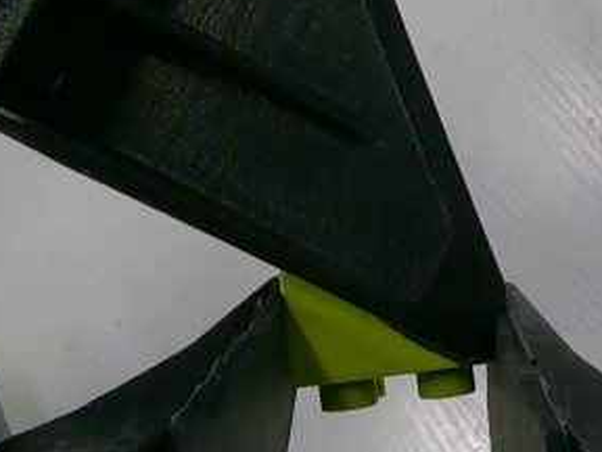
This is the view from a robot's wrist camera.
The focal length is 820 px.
camera-to-spot at (11, 162) distance: 52.7 cm
camera-to-spot at (412, 105) distance: 11.8 cm
camera-to-spot at (375, 118) distance: 11.8 cm
camera-to-spot at (429, 287) distance: 11.8 cm
camera-to-spot at (389, 151) distance: 11.8 cm
camera-to-spot at (159, 224) distance: 45.4 cm
the spot at (437, 137) depth value: 11.9 cm
